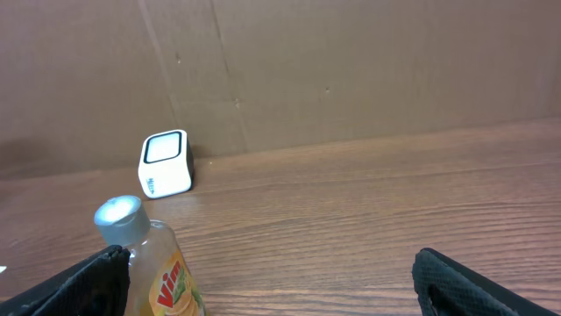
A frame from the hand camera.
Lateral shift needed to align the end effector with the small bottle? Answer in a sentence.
To line the gripper up with the small bottle, it needs to move 85 mm to the left.

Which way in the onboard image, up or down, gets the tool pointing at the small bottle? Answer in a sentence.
To be aimed dead at the small bottle, I should move in my camera view down.

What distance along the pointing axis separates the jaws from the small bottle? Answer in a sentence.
The gripper's remaining advance to be level with the small bottle is 76 mm.

